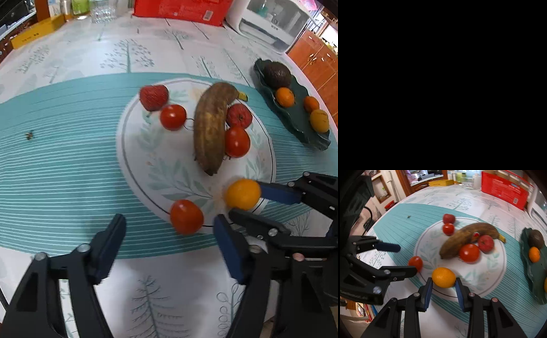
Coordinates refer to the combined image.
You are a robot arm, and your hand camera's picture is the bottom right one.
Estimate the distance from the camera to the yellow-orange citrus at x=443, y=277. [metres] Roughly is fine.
About 0.11 m

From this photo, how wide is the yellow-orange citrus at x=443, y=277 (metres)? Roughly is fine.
About 0.04 m

